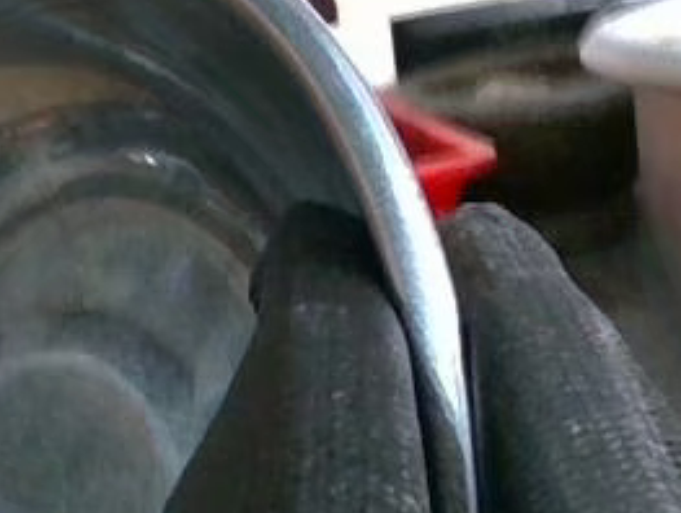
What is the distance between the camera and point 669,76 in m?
0.324

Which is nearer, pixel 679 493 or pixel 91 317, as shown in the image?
pixel 679 493

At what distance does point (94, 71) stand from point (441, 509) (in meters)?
0.098

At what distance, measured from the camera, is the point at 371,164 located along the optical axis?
80 millimetres

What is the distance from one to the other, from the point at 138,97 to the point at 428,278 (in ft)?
0.268

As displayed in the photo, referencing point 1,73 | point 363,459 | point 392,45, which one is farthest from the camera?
point 392,45

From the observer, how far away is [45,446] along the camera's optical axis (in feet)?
0.512

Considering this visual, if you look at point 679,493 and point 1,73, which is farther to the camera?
point 1,73

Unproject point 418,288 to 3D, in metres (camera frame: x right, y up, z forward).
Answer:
(0.005, -0.002, 0.074)

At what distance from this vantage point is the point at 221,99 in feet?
0.423

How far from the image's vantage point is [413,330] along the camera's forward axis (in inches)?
2.86

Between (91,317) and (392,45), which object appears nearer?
(91,317)

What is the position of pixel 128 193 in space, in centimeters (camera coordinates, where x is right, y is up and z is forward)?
(-3.1, 0.9, 15.2)

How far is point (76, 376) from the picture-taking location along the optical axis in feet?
0.511

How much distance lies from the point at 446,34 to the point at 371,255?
59.8cm

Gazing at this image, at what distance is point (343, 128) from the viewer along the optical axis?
83mm

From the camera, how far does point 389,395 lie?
0.066m

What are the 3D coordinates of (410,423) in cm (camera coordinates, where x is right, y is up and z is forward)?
(0.4, -1.0, 6.5)

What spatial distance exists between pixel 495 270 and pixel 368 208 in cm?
1.0

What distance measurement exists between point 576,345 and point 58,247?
10.7cm

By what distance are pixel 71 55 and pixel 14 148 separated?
0.077ft

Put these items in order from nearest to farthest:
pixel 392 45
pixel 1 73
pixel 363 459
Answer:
pixel 363 459
pixel 1 73
pixel 392 45

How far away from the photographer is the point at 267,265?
80 mm
